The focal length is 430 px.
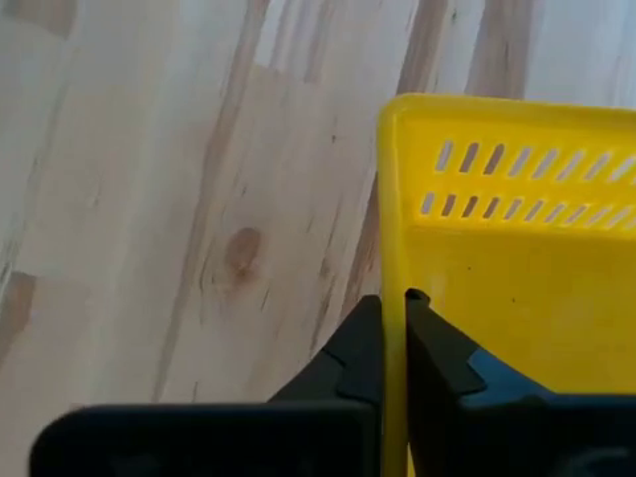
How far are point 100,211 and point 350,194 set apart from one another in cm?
14.0

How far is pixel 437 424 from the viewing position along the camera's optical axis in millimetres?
67

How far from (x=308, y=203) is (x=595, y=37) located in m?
0.24

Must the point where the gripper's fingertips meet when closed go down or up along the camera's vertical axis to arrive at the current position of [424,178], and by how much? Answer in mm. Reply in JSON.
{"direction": "up", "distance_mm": 40}

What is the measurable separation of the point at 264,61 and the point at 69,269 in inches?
6.21

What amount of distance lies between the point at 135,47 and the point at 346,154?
13.0cm

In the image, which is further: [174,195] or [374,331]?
[174,195]

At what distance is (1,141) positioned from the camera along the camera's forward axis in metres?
0.23

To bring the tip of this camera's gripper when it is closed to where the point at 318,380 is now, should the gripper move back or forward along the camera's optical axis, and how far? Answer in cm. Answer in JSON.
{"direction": "back", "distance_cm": 4.4}

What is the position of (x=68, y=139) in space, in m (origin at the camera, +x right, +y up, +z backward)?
(-0.132, 0.052, -0.236)

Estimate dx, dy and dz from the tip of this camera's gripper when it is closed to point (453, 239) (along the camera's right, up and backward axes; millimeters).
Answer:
(38, 19, -64)

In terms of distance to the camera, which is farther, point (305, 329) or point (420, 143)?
point (305, 329)

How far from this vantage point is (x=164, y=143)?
0.24 metres

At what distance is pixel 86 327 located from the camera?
9.42 inches

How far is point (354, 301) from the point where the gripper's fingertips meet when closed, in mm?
158

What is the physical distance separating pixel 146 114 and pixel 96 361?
0.14 m

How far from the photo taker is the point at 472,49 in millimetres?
275

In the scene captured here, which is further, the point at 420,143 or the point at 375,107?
the point at 375,107

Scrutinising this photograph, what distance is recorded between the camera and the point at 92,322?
0.24 metres

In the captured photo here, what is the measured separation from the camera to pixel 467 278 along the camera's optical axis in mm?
168

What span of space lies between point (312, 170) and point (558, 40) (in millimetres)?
197

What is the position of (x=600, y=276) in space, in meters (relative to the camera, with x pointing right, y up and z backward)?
(0.119, -0.016, -0.173)

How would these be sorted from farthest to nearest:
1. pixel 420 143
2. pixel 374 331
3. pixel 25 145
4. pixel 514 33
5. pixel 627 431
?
pixel 514 33
pixel 25 145
pixel 420 143
pixel 374 331
pixel 627 431

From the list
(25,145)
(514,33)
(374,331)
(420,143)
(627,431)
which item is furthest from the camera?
(514,33)

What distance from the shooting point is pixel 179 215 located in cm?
24.6

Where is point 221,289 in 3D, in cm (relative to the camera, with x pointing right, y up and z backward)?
(-5.5, -2.9, -25.1)

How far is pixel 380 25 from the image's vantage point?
0.867 ft
